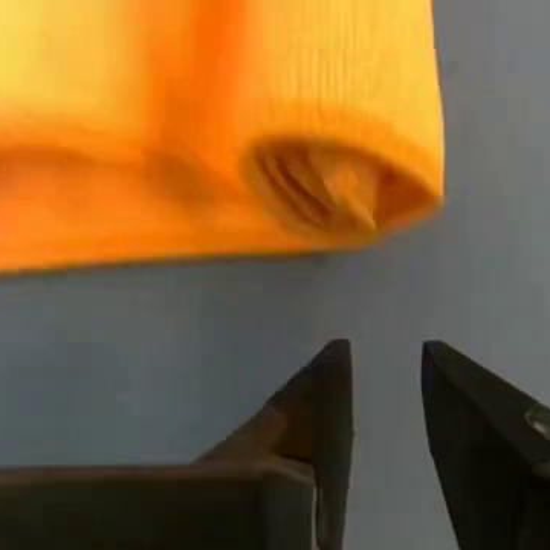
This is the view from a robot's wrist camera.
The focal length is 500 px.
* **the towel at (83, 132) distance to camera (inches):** 4
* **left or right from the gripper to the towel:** left
